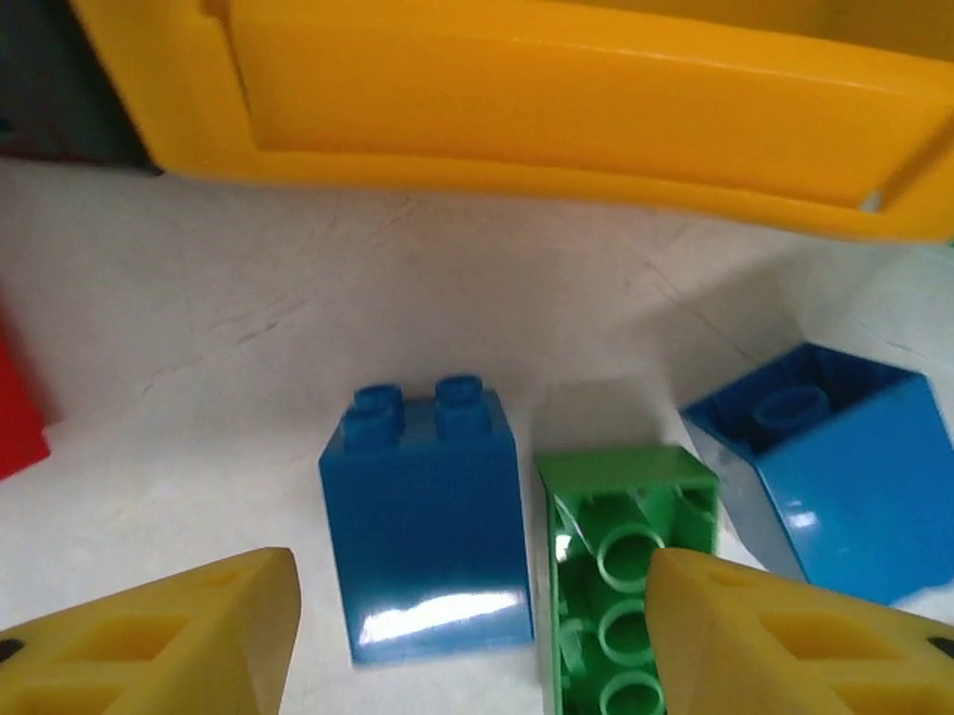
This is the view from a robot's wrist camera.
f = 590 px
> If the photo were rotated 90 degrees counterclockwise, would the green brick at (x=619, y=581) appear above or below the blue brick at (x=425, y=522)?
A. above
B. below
A. above
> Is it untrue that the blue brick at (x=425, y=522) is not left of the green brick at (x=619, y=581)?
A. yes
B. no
A. yes
